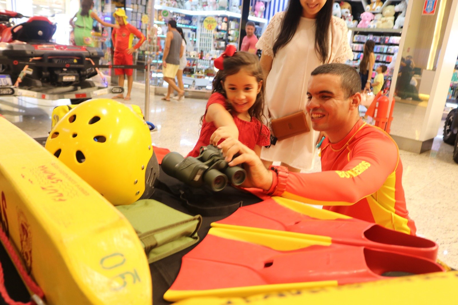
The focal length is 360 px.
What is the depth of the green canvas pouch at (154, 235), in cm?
87.5
